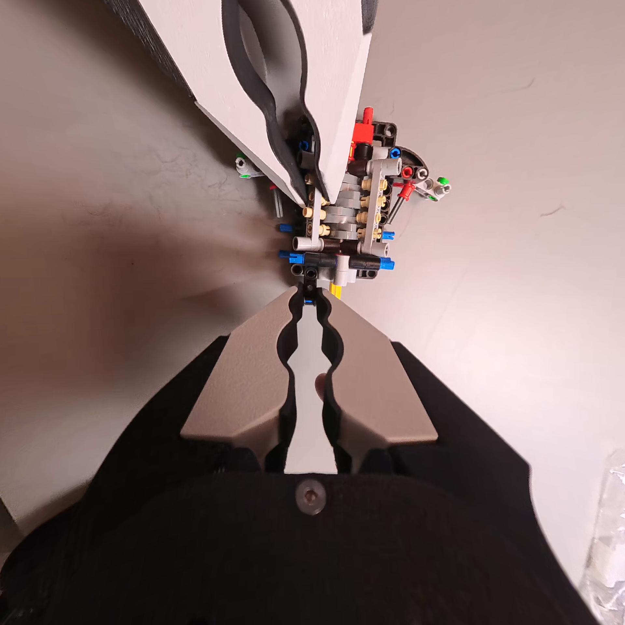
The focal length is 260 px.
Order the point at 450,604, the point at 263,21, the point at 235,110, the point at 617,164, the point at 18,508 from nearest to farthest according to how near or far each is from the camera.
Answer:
1. the point at 450,604
2. the point at 235,110
3. the point at 263,21
4. the point at 617,164
5. the point at 18,508

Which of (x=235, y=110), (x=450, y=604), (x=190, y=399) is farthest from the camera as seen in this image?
(x=235, y=110)

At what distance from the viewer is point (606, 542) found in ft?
0.783

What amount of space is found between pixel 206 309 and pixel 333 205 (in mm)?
107

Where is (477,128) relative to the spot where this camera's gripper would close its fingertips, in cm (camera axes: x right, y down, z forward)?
(10.0, -9.8, 0.7)

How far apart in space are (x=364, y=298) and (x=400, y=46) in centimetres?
14.5

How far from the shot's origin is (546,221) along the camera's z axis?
0.174 m

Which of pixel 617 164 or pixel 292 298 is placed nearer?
pixel 292 298

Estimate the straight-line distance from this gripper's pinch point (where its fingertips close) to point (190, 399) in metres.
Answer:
0.095

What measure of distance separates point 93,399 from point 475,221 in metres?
0.294

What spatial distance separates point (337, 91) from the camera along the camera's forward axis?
0.092 m

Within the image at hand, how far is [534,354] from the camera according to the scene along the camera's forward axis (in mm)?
197

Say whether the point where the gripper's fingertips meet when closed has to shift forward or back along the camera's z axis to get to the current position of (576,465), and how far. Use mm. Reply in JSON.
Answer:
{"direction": "forward", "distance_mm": 70}

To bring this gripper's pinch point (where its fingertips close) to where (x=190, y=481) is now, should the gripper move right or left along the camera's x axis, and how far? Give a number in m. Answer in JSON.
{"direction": "left", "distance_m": 0.026}

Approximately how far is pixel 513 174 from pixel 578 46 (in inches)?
2.86

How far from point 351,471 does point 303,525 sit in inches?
7.46

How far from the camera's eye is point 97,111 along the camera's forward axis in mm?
149

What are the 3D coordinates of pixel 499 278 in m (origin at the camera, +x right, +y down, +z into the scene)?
(0.130, -0.024, 0.182)

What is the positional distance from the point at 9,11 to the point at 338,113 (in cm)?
19.2

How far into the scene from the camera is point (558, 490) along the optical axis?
0.750 feet

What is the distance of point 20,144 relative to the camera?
0.151 m

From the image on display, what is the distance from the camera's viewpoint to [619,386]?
8.13 inches

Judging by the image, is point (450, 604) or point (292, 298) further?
point (292, 298)

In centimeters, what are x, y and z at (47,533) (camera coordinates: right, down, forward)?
(-20.3, 16.9, 20.0)

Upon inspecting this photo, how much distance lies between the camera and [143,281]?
0.173m

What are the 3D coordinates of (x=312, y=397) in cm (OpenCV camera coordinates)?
(0.0, 6.5, 19.8)

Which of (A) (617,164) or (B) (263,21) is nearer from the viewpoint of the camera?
(B) (263,21)
